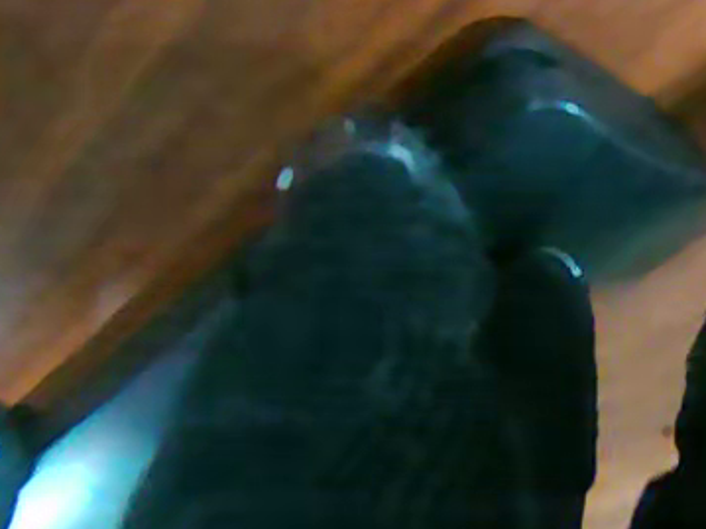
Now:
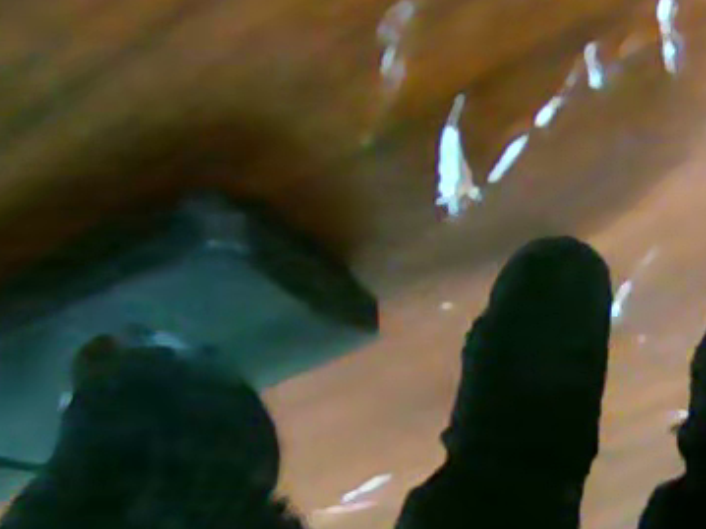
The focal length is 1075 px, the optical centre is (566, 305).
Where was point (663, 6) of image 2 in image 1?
out of view
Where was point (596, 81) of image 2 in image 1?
out of view
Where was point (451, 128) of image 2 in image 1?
out of view
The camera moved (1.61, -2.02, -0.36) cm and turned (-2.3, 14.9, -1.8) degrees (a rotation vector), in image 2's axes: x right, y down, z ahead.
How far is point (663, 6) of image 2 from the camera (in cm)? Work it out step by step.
In image 1: out of view, so can't triangulate
Estimated depth ≈ 13.7 cm
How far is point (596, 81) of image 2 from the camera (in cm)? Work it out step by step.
In image 1: out of view, so can't triangulate
Estimated depth ≈ 14.7 cm
